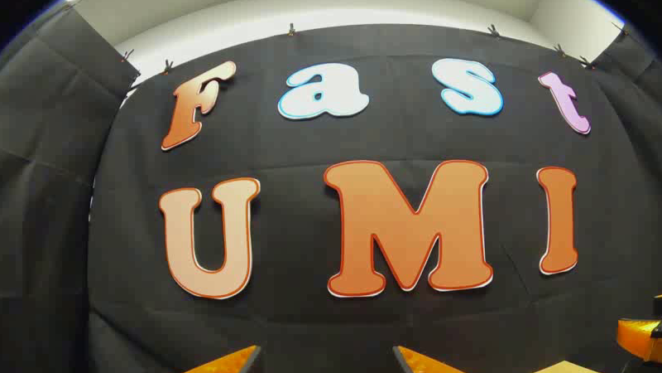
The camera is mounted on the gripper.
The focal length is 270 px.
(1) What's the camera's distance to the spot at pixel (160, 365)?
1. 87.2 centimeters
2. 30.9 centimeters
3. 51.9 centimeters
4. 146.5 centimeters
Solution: 3. 51.9 centimeters
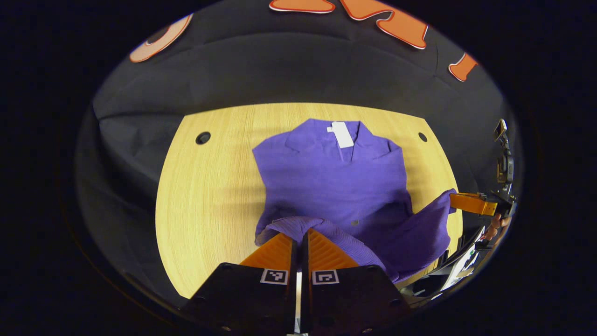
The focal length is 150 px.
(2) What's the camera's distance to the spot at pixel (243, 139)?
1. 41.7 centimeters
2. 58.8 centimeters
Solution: 1. 41.7 centimeters
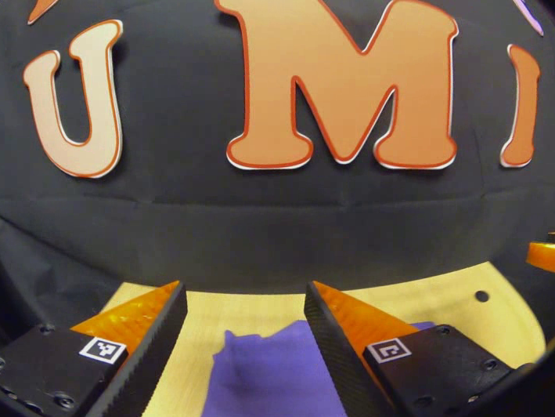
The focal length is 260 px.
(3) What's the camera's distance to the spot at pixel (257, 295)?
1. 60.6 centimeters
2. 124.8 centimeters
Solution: 1. 60.6 centimeters
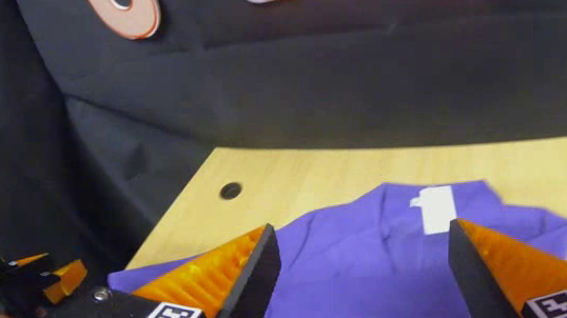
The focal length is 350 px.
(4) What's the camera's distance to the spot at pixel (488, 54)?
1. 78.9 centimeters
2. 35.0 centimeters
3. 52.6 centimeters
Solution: 2. 35.0 centimeters
